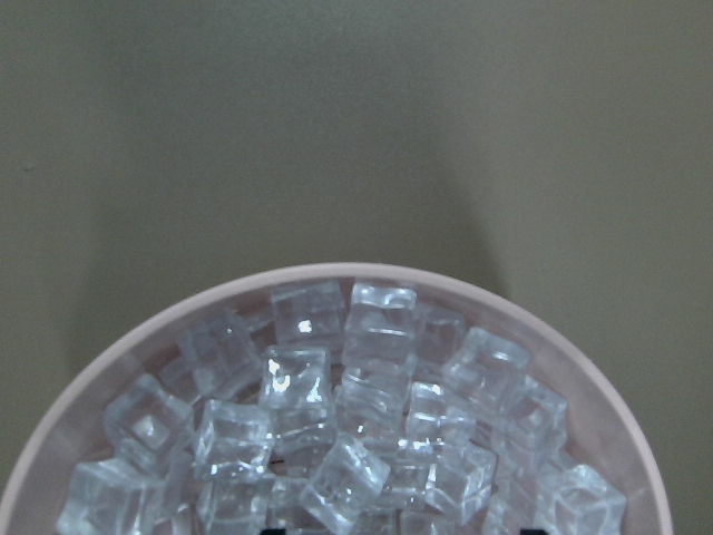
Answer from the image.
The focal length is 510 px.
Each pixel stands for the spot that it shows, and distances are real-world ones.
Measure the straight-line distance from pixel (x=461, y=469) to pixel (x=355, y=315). 7.6 cm
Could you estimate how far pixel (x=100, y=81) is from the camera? 22.1 cm
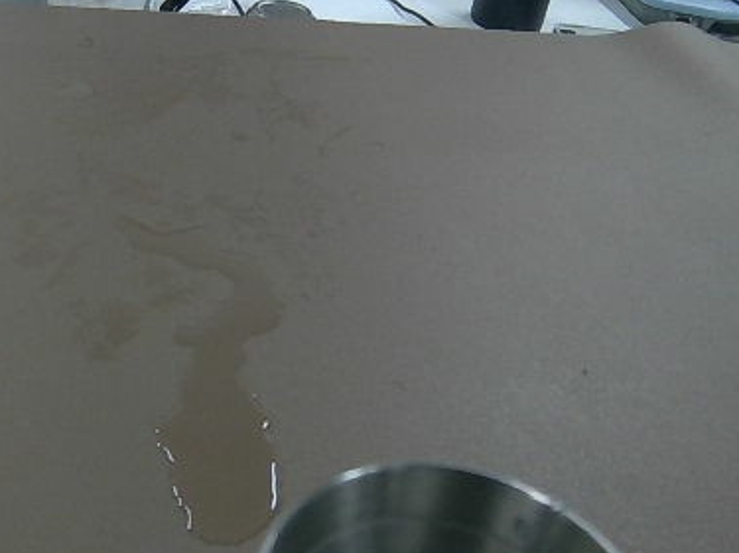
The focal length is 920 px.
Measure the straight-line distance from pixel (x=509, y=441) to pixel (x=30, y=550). 15.0 cm
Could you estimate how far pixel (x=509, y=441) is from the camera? 29.8 cm
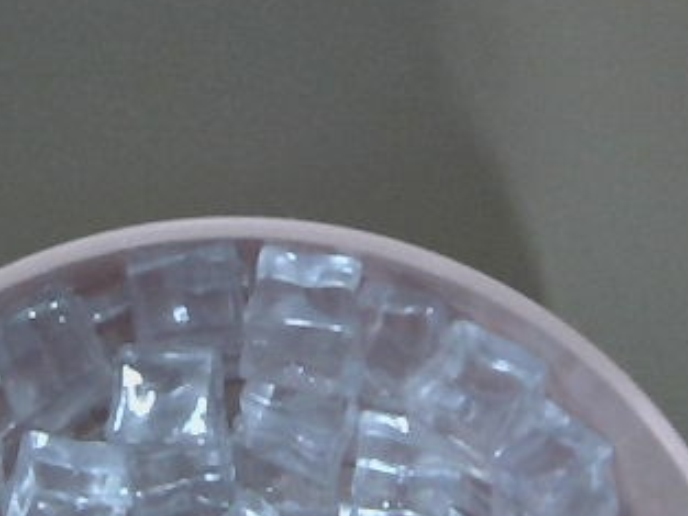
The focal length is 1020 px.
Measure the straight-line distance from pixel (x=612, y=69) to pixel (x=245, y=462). 14.4 cm
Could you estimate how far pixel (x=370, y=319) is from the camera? 21.5 cm
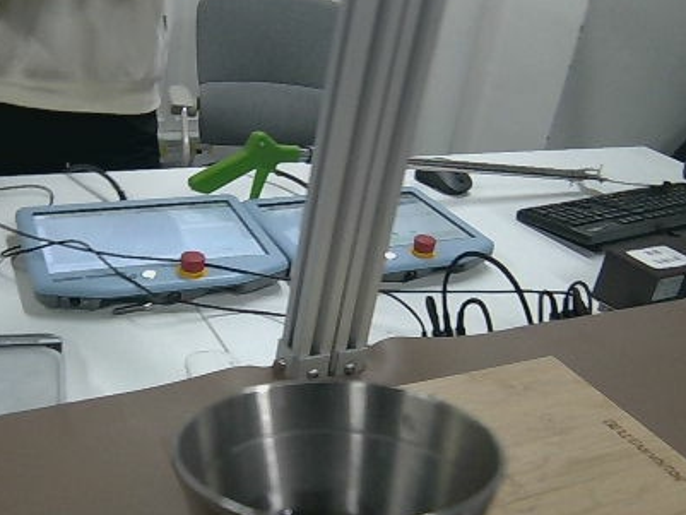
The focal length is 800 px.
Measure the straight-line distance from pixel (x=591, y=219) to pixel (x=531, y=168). 21.8 cm
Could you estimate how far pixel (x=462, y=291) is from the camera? 92.7 cm
